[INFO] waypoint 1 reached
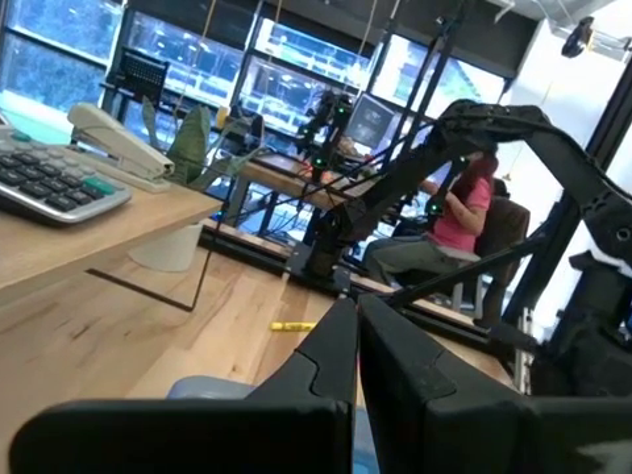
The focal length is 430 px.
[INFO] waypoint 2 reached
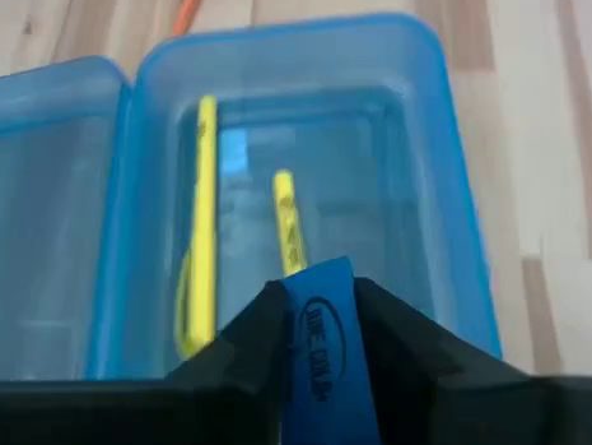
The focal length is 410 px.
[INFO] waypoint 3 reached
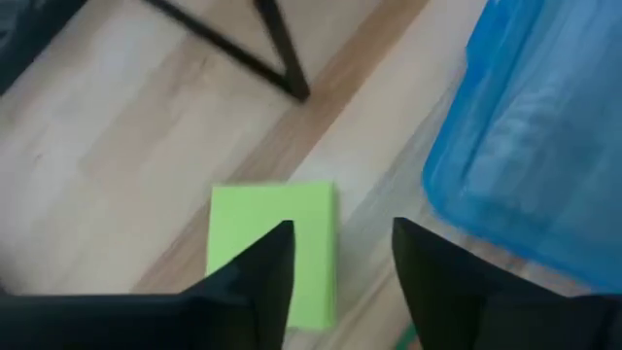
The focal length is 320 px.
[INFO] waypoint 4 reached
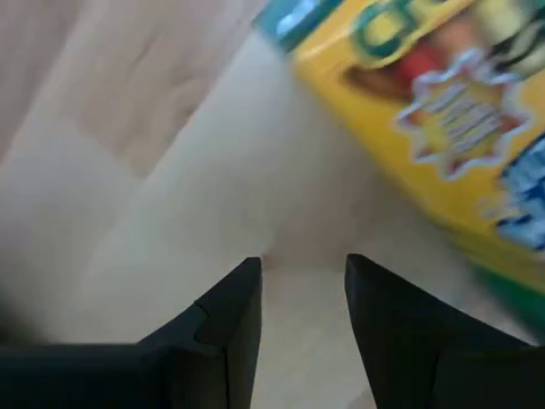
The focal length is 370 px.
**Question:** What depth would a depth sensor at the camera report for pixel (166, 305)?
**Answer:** 13.0 centimeters

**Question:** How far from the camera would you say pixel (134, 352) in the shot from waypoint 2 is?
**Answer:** 16.8 centimeters

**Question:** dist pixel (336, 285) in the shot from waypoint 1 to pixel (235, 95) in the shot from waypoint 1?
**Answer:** 325.7 centimeters

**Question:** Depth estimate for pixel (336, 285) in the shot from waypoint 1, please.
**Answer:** 77.3 centimeters

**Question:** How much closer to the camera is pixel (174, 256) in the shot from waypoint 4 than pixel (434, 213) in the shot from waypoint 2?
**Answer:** 6.7 centimeters

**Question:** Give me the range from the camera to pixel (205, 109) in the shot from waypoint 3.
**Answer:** 21.9 centimeters

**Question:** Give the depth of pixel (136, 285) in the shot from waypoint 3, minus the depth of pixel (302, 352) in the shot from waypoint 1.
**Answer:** 12.4 centimeters

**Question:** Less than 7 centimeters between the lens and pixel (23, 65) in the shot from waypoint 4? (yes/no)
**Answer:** no

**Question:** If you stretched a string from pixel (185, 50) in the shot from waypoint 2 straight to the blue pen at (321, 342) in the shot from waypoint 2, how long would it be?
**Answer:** 15.1 centimeters

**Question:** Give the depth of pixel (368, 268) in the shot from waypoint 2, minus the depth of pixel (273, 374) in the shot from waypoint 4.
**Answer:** 5.5 centimeters

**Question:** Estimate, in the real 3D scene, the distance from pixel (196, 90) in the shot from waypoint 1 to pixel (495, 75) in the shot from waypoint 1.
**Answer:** 265.2 centimeters

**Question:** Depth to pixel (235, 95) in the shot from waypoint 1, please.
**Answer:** 366.7 centimeters

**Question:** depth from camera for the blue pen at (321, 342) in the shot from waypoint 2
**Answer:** 8.4 centimeters

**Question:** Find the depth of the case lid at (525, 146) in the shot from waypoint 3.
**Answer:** 17.9 centimeters

